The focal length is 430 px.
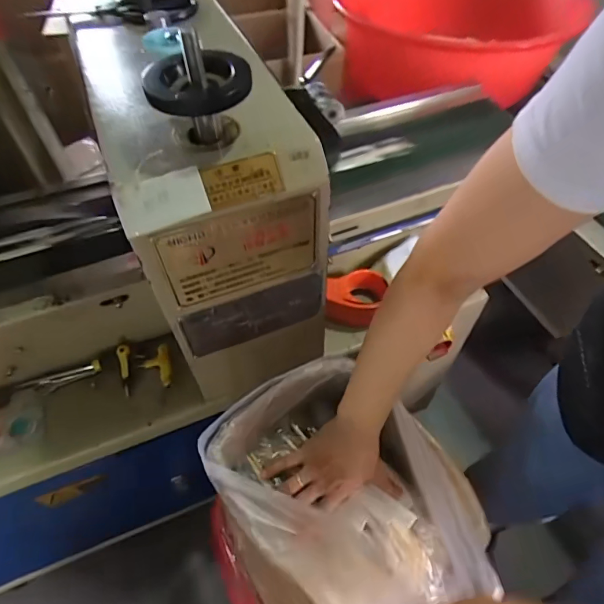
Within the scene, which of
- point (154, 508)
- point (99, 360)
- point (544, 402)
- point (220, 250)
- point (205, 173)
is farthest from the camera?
point (154, 508)

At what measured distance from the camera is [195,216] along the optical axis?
0.404 meters

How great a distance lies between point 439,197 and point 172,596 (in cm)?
107.9

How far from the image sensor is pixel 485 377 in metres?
1.382

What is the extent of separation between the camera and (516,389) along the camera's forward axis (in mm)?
1381

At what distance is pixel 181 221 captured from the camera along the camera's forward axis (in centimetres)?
40.0

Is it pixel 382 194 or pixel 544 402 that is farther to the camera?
pixel 382 194

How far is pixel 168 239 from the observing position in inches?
16.12

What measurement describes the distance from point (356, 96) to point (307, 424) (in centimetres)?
85.0

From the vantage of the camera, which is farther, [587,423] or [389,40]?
[389,40]

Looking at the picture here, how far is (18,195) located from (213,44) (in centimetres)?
41.8

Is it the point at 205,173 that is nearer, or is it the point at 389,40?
the point at 205,173

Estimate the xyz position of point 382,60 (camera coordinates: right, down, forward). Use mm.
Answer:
(196, -591, 1053)

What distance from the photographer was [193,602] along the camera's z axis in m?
1.019

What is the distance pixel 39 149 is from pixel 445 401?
1.268 metres

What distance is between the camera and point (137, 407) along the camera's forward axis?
688 mm

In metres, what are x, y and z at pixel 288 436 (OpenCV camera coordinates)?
(-0.017, 0.179, 0.571)

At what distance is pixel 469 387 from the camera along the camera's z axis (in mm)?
1386

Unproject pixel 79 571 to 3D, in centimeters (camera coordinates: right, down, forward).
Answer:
(-53.7, 65.1, 103.9)

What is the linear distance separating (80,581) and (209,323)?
0.908 m

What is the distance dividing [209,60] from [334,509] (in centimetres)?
49.3

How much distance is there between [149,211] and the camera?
39.0 cm

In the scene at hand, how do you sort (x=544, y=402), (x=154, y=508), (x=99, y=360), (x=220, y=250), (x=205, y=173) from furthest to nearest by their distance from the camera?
(x=154, y=508) > (x=99, y=360) > (x=544, y=402) > (x=220, y=250) > (x=205, y=173)
